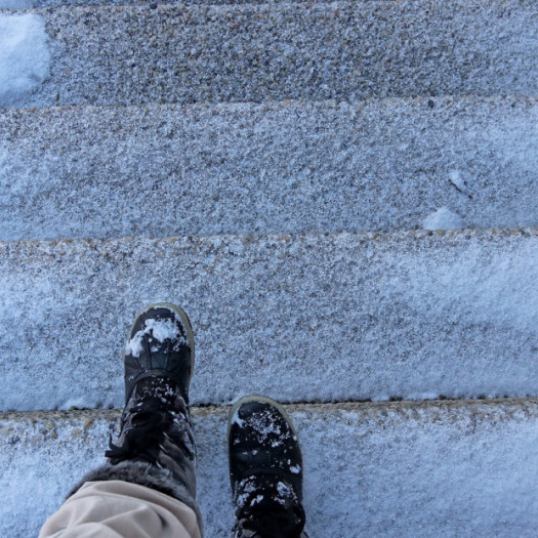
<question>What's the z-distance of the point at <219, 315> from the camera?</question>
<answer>996 millimetres</answer>
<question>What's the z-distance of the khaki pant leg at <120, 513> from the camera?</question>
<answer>755 millimetres</answer>
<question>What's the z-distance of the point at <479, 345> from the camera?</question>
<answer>984 millimetres</answer>
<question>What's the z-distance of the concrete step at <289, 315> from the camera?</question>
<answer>987 millimetres</answer>
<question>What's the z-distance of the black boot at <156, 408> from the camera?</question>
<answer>914 millimetres</answer>
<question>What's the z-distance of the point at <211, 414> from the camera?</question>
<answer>968 millimetres</answer>
